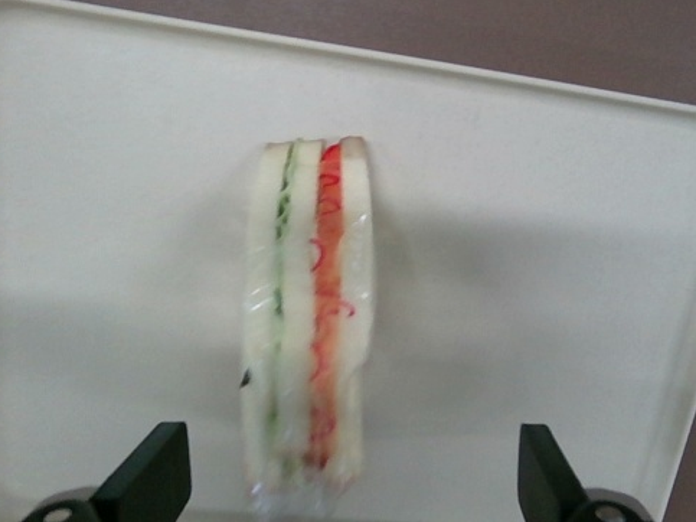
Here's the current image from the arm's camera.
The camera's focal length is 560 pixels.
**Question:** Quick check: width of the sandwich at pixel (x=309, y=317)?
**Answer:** I'd estimate 4.6 centimetres.

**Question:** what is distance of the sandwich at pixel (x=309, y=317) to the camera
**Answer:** That's 19.3 centimetres.

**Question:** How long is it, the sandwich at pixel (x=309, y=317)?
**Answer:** 13.5 centimetres or so.

